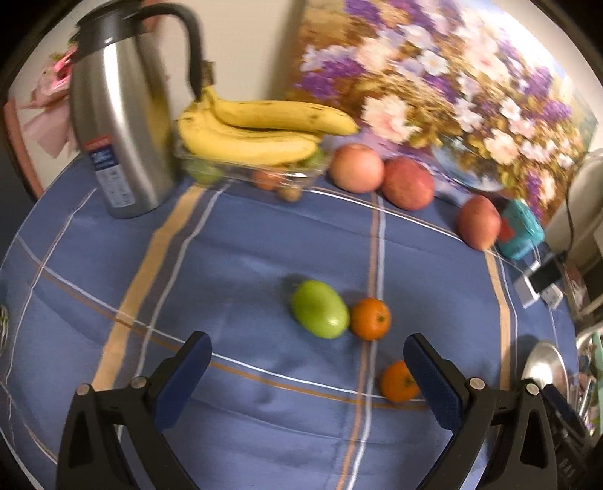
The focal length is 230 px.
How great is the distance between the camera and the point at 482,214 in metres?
0.25

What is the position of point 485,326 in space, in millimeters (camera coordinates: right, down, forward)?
(228, 78, 219)

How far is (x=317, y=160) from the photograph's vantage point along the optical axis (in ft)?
0.78

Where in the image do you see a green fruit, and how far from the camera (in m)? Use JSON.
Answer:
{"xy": [319, 309], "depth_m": 0.173}

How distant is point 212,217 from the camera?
0.24m

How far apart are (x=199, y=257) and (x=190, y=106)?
0.19 meters

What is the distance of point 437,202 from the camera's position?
0.33 metres

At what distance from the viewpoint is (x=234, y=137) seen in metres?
0.22

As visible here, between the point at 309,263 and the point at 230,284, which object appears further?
the point at 309,263

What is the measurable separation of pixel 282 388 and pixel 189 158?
0.833 ft

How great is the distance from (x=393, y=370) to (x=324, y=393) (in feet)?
0.20

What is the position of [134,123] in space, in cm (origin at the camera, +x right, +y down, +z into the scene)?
(-17.2, -14.2, 15.1)

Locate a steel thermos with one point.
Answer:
[121, 121]

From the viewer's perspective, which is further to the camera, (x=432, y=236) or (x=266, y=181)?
(x=432, y=236)

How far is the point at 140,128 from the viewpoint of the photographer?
0.532 ft

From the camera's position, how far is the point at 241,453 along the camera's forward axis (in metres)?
0.13

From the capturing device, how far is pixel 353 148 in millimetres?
265

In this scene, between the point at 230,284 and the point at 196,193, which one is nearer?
the point at 230,284

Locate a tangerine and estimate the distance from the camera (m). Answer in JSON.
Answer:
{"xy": [370, 319], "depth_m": 0.182}

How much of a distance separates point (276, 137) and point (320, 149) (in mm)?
57
